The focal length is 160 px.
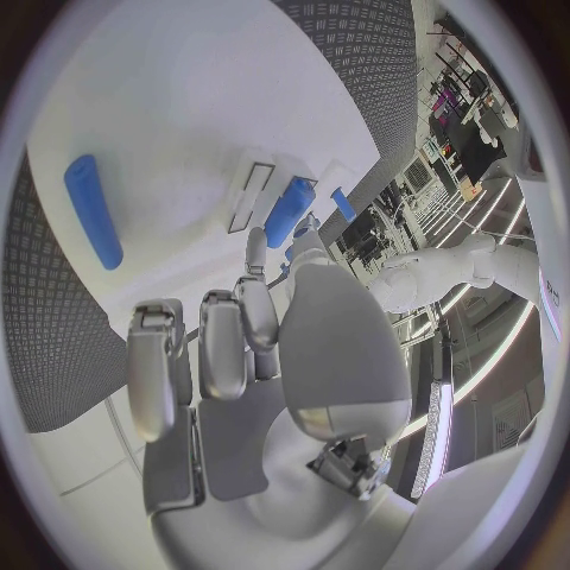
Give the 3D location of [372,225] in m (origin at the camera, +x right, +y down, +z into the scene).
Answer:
(0.952, -0.488, 1.434)

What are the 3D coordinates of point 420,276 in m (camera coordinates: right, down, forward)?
(0.312, -0.015, 0.270)

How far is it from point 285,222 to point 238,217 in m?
0.041

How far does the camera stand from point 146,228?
8.0cm

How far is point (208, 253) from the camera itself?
0.502 feet

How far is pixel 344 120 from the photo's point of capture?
0.112 meters

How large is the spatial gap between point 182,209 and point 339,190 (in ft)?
0.681

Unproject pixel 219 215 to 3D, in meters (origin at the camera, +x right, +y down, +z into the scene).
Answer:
(-0.049, -0.045, 0.121)

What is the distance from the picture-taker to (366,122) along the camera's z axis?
131 mm

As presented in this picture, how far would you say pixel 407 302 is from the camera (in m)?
0.283

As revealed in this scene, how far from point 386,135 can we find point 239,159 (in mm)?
252

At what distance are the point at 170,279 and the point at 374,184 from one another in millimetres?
485

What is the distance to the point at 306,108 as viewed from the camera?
85mm

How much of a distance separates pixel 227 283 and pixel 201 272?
0.077 meters

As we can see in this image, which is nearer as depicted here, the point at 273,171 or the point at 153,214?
the point at 153,214

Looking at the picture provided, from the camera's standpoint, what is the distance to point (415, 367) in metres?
1.613

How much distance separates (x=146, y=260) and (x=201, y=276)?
3.17 inches

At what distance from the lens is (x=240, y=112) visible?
65 millimetres

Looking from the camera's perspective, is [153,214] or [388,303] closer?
[153,214]

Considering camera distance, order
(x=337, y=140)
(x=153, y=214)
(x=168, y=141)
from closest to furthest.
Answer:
(x=168, y=141), (x=153, y=214), (x=337, y=140)

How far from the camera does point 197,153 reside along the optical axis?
70mm

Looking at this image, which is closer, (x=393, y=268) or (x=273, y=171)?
(x=273, y=171)

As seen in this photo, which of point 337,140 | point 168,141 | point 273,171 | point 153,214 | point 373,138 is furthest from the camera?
point 373,138
